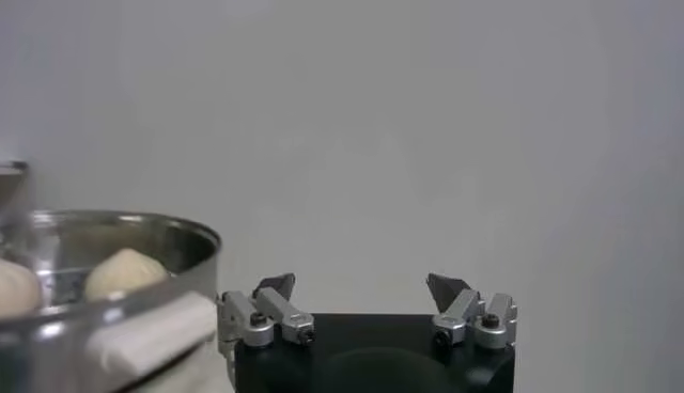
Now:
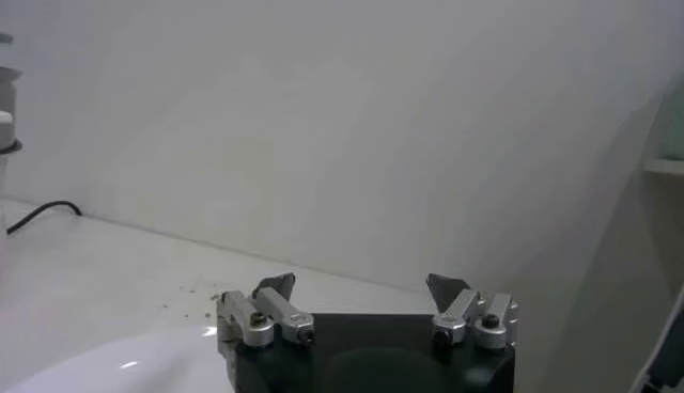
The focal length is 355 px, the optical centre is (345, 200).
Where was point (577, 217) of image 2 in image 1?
out of view
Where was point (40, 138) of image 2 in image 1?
[222, 258]
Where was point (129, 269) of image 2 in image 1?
out of view
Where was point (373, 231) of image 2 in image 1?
[576, 367]
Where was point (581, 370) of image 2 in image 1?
out of view
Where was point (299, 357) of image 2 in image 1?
on the gripper
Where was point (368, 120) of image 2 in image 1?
[559, 236]
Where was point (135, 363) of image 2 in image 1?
out of view
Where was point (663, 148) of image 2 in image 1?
out of view
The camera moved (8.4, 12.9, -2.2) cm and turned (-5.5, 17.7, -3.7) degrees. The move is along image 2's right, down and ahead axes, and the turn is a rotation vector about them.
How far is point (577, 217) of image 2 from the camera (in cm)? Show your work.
Same point in image 1: out of view, so can't triangulate
Estimated depth ≈ 51.6 cm
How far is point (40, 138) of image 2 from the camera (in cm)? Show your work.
Same point in image 1: (222, 258)
Lens distortion: small
Corrected for the turn = (222, 258) rotated by (5.5, -17.7, 3.7) degrees = (79, 217)
Disparity in y = 217 - 138 = 79 px
Pixels from centre = 217 - 200 = 17 px
Depth = (focal length · move down - pixels from centre · move ahead) / disparity = (355 · 12.9 - 17 · (-2.2)) / 79 = (4579.5 - (-37.4)) / 79 = 4616.9 / 79 = 58.4 cm
